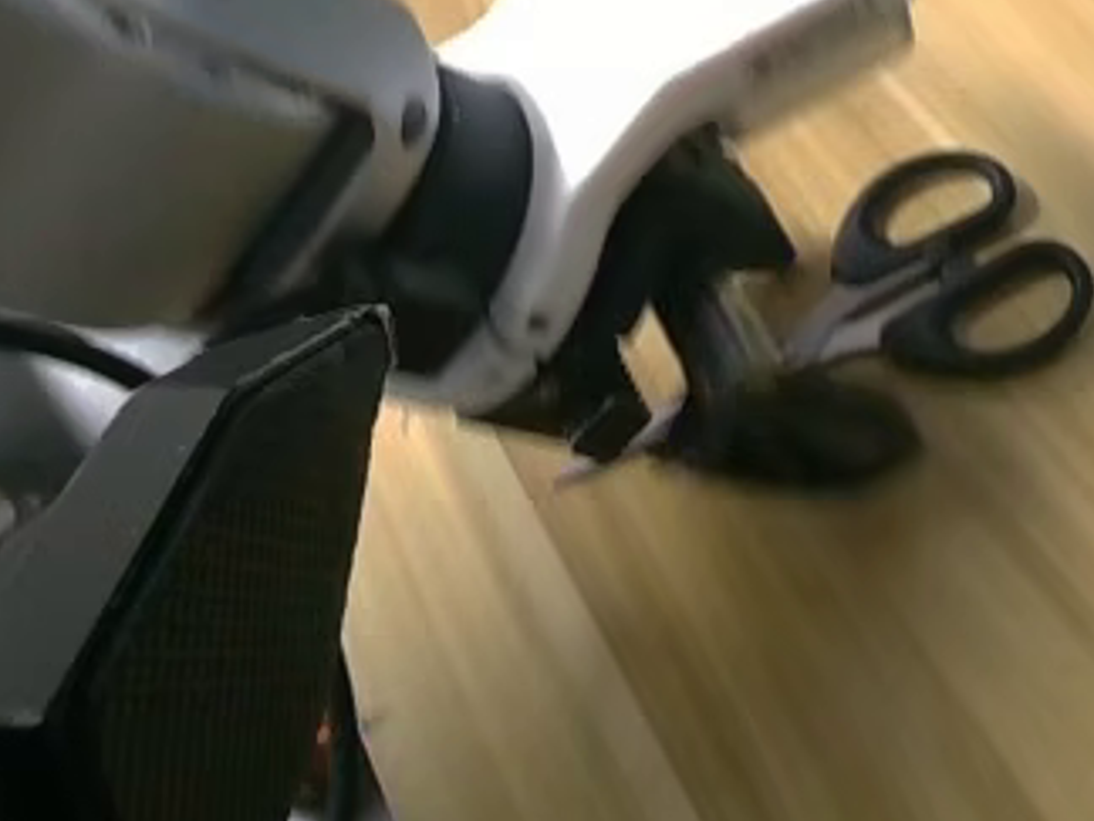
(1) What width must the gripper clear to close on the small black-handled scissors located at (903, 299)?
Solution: 6.2 centimeters
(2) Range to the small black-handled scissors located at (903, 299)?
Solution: 32.5 centimeters
